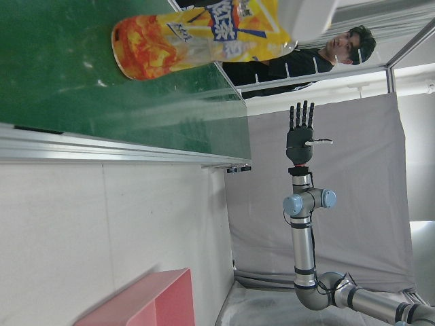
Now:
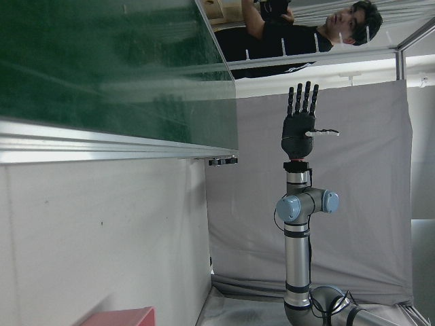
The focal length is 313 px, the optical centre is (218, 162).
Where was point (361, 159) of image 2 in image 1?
[360, 163]
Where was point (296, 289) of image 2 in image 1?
[303, 272]
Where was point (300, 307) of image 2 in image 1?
[307, 286]
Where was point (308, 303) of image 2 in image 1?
[313, 284]
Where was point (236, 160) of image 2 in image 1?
[249, 168]
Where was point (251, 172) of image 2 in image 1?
[264, 178]
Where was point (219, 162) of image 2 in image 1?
[235, 170]
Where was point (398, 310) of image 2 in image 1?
[402, 295]
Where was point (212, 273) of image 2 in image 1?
[234, 268]
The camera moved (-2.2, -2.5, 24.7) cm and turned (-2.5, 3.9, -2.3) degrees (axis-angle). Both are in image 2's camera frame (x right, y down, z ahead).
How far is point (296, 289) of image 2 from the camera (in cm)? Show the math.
Match in image 1: (303, 272)
Lens distortion: small
Without the rotation = (303, 272) rotated by (2.5, -3.9, 2.3) degrees = (275, 258)
Disparity in y = 258 − 289 = -31 px
Pixels from centre = 258 − 162 = 96 px
Depth = (focal length × move down − pixels from centre × move ahead) / disparity = (313 × (-2.5) − 96 × 24.7) / (-31) = (-782.5 − 2371.2) / (-31) = -3153.7 / (-31) = 101.7 cm
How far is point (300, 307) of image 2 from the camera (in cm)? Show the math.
Match in image 1: (307, 286)
Lens distortion: small
Without the rotation = (307, 286) rotated by (2.5, -3.9, 2.3) degrees = (279, 272)
Disparity in y = 272 − 307 = -35 px
Pixels from centre = 272 − 162 = 110 px
Depth = (focal length × move down − pixels from centre × move ahead) / disparity = (313 × (-2.5) − 110 × 24.7) / (-35) = (-782.5 − 2717) / (-35) = -3499.5 / (-35) = 100.0 cm
